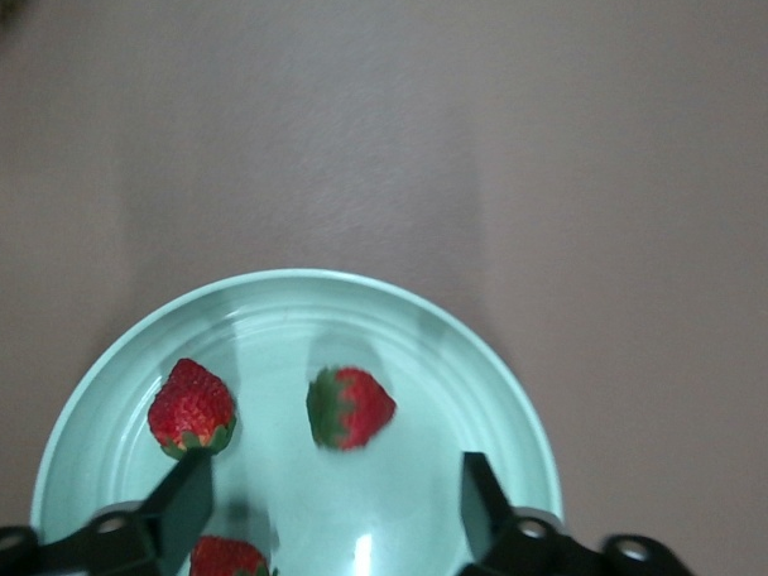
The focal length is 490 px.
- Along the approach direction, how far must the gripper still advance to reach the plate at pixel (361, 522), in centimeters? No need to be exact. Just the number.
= 4
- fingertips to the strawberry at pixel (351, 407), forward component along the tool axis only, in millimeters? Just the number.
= 14
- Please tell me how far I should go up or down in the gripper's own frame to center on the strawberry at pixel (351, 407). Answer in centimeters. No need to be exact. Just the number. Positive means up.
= 2
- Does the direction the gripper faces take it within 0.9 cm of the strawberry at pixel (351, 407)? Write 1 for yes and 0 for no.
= 0
